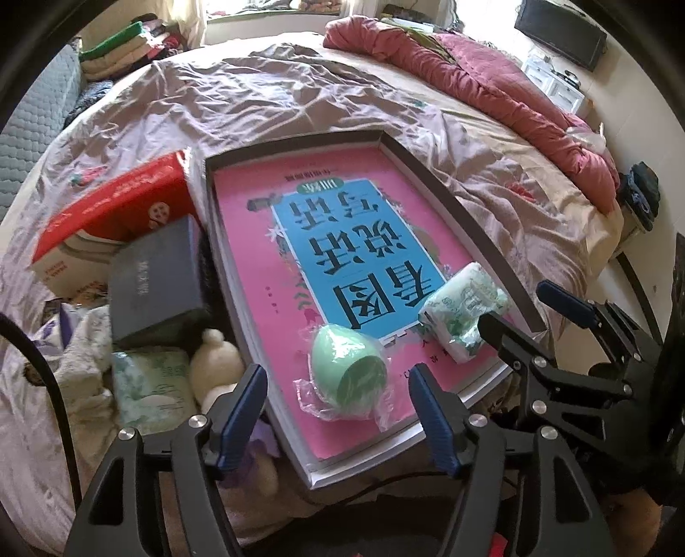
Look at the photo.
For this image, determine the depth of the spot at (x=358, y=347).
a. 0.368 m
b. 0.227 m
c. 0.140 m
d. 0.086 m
c. 0.140 m
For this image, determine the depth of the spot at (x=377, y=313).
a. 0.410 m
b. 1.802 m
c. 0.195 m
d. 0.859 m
c. 0.195 m
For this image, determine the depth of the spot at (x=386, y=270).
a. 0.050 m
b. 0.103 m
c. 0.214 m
c. 0.214 m
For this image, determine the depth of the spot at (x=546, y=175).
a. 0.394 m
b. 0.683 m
a. 0.394 m
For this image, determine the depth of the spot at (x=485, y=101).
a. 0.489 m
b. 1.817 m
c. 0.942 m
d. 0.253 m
a. 0.489 m
